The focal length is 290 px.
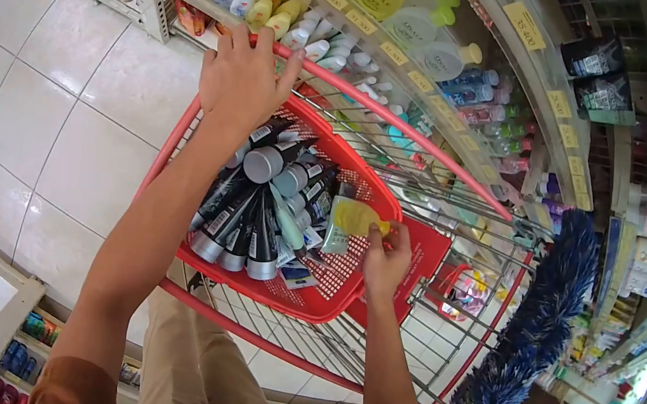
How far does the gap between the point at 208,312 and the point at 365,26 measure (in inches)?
18.56

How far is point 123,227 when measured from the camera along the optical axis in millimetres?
233

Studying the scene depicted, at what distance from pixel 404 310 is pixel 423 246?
13.3 cm

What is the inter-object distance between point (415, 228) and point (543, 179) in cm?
35.1

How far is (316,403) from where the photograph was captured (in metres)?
1.353

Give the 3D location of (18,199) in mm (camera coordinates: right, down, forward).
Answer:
(-1046, -10, 598)

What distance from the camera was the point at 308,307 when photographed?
1.815 feet

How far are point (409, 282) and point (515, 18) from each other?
0.496 metres

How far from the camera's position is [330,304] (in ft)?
1.840

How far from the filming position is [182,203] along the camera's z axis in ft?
0.859

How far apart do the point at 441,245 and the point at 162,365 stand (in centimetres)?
58.6

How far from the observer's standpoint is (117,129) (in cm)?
76.1

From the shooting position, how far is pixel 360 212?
499 mm

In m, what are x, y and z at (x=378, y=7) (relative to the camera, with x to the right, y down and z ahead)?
(0.093, -0.287, 0.364)

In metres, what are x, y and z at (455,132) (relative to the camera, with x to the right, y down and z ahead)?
(0.275, -0.140, 0.551)

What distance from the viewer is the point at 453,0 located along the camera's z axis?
319 mm

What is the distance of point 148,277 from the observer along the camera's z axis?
242 millimetres

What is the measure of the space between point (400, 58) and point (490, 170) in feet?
1.082
